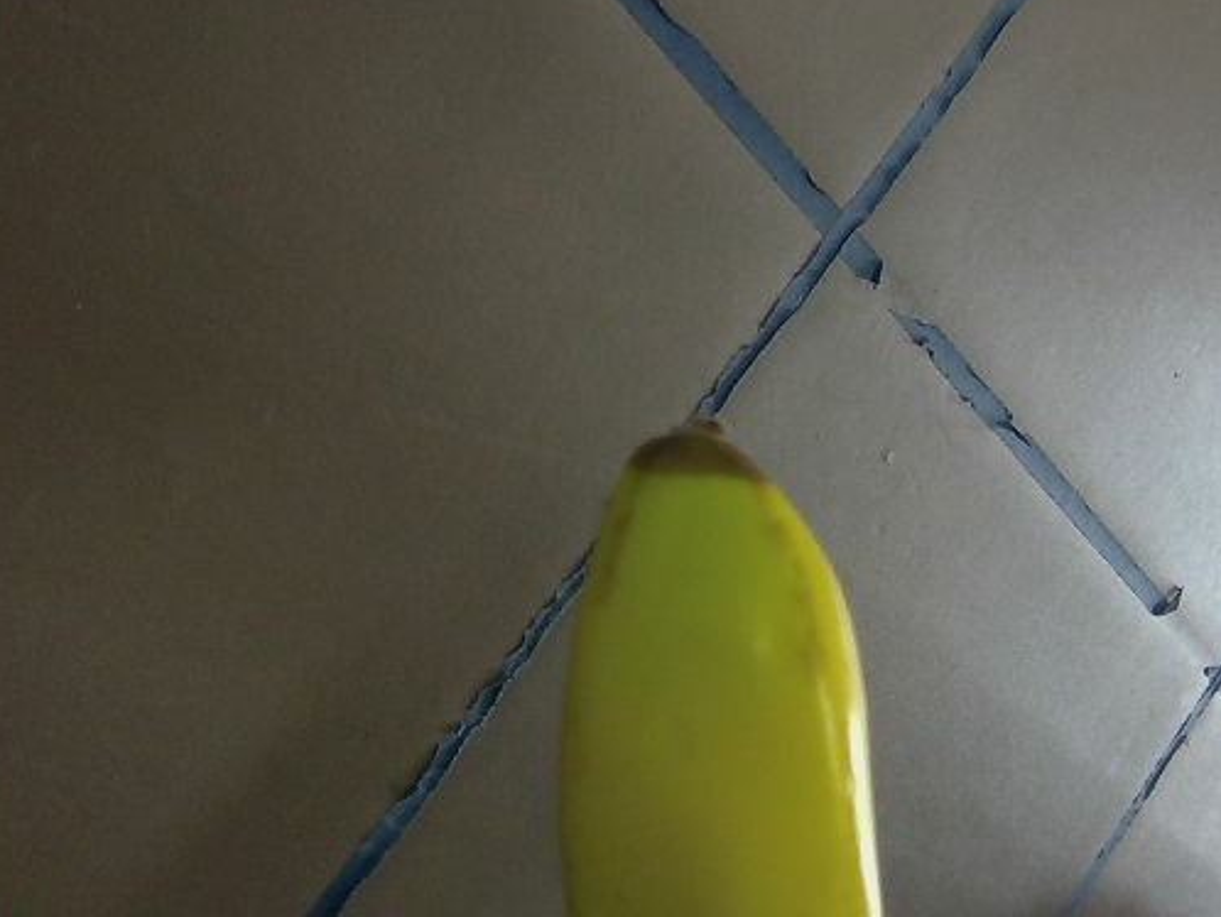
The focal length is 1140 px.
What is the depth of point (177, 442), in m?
0.268
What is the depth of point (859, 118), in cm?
35.6
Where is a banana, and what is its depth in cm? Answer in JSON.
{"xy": [714, 771], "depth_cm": 14.0}
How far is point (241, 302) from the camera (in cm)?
26.7
